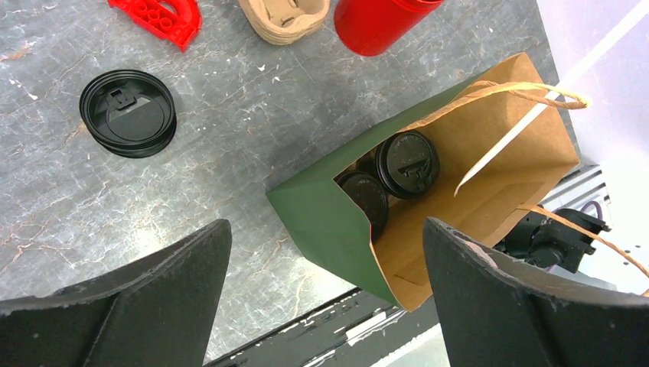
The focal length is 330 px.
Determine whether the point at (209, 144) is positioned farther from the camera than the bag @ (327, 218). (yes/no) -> yes
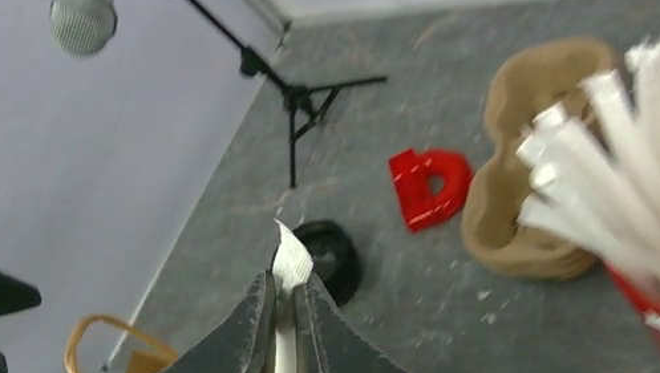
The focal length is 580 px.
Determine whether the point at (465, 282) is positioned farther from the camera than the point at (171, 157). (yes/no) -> no
